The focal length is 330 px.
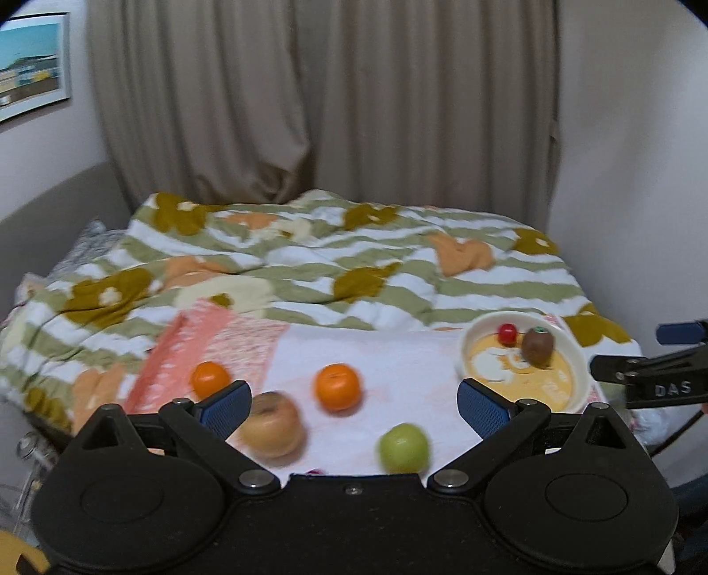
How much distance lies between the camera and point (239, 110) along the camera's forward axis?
45.54 inches

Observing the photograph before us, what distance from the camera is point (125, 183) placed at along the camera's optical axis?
1330 mm

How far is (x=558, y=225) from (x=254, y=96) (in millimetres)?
1392

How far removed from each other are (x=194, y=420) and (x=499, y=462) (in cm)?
8.3

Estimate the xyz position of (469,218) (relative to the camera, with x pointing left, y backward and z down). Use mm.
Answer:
(-476, -1279, -371)

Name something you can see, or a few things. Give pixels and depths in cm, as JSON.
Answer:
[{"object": "orange", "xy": [337, 386], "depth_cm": 36.9}, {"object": "plate", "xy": [575, 354], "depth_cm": 40.2}, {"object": "apple", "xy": [272, 425], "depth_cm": 30.8}, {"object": "green fruit", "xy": [404, 448], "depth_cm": 29.7}]

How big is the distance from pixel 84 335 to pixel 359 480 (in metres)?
1.039

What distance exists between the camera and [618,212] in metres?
0.795

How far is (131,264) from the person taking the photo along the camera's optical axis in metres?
0.961

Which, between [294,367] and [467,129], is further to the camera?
[467,129]

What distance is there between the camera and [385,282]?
2.815 ft

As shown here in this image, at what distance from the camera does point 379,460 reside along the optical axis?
1.018ft

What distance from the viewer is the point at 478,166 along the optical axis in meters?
1.342

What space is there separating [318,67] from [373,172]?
0.553 m

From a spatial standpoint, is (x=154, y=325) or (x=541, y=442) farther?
(x=154, y=325)

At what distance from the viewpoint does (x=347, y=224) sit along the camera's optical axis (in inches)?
47.52

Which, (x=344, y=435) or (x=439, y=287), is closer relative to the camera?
(x=344, y=435)

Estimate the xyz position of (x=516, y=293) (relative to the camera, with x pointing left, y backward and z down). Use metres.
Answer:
(-0.460, -0.865, -0.041)
